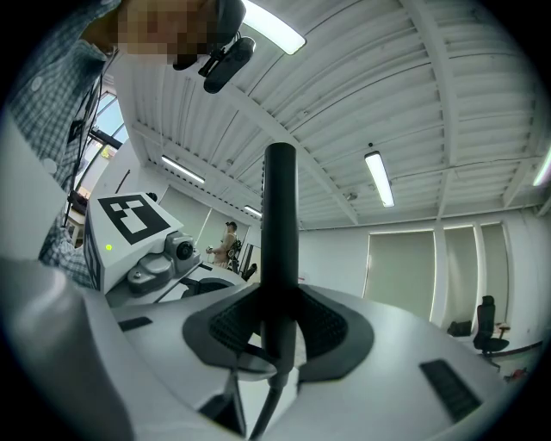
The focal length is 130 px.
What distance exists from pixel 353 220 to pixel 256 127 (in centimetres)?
289.1

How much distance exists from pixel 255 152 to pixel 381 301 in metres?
4.091

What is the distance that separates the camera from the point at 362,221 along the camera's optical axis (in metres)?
2.968

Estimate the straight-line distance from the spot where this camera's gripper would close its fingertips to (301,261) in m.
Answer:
4.254

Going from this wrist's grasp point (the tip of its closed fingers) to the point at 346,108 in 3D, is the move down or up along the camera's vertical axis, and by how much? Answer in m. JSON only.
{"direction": "up", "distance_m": 1.277}

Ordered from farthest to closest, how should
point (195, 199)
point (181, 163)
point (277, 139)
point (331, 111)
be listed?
1. point (195, 199)
2. point (181, 163)
3. point (277, 139)
4. point (331, 111)

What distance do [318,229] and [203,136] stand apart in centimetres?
397.8

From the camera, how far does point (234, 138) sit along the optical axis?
191.4cm

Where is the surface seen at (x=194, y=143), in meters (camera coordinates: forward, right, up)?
(2.172, -1.707, 1.533)

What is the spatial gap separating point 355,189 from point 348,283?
2309 millimetres

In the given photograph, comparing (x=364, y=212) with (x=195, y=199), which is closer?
(x=364, y=212)

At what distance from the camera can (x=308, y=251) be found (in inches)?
159.74

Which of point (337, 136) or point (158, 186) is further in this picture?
point (158, 186)

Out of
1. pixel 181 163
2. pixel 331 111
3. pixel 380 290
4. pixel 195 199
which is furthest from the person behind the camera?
pixel 195 199

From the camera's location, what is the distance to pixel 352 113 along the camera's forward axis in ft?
3.630

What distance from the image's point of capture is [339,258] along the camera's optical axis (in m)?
3.270

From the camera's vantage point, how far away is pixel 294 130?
156.6cm

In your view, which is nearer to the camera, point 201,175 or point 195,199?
point 201,175

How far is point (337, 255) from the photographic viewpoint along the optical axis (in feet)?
10.993

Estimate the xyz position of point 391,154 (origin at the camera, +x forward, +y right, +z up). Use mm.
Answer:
(1347, 1592, 886)

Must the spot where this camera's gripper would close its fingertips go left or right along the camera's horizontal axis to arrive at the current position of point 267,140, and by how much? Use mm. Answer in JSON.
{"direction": "left", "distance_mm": 148}

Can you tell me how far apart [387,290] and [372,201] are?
203.9cm

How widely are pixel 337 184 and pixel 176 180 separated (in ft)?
16.181

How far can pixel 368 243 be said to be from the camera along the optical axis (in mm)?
2897

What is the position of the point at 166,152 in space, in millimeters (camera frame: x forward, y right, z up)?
(2557, -2898, 1706)

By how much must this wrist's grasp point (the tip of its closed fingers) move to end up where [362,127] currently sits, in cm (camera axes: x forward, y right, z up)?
(110.2, 103.4, 115.6)

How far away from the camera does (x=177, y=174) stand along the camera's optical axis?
3603mm
